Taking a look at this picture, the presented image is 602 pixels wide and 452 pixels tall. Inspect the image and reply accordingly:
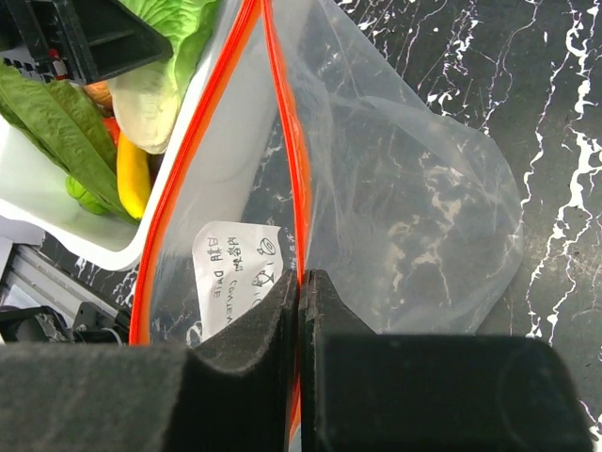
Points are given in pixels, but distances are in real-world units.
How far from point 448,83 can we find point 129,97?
0.30 metres

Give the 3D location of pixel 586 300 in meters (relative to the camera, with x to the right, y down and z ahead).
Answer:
(0.220, 0.057, 0.298)

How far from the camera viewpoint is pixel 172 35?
33.9 cm

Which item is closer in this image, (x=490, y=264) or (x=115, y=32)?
(x=115, y=32)

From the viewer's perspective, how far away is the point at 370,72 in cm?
43.3

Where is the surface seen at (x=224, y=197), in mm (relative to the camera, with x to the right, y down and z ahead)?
(-80, -30, 434)

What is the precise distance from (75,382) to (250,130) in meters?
0.42

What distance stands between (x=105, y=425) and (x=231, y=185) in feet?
1.37

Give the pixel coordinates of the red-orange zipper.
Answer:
(287, 122)

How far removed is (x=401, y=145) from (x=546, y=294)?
0.19 metres

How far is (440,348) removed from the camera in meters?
0.03

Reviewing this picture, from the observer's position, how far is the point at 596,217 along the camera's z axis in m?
0.30

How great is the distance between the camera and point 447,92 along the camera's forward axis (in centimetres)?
38.5

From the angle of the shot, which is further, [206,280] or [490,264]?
[490,264]

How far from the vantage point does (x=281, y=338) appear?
94 mm

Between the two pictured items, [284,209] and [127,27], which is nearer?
[127,27]

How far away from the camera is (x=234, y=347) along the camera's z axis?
0.08 metres

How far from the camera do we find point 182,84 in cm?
35.3

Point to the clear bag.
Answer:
(414, 188)
